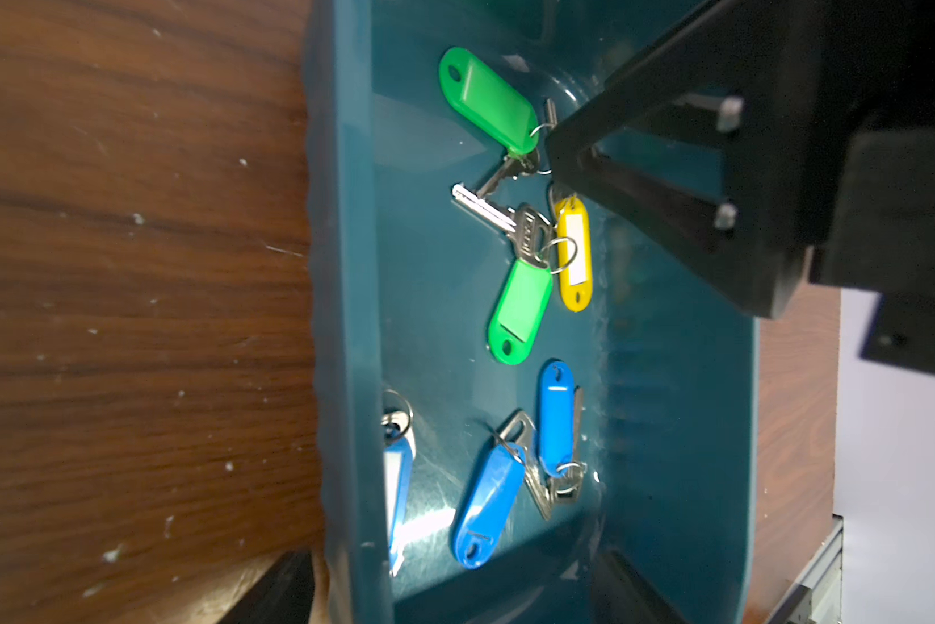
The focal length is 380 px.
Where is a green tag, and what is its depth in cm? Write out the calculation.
Location: (479, 94)
Endpoints: (440, 62), (537, 142)
Apparent span = sqrt((537 - 440)^2 + (142 - 62)^2) = 126 px
Real span: about 5.0 cm
Distance = focal length * real span / apparent span = 380 * 5.0 / 126 = 15.1 cm
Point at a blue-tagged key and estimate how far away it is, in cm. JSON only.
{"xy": [558, 385], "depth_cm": 17.5}
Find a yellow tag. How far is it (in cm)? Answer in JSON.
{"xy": [570, 209], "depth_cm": 17.6}
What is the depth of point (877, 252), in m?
0.070
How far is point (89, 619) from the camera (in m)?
0.089
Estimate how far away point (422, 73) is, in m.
0.136
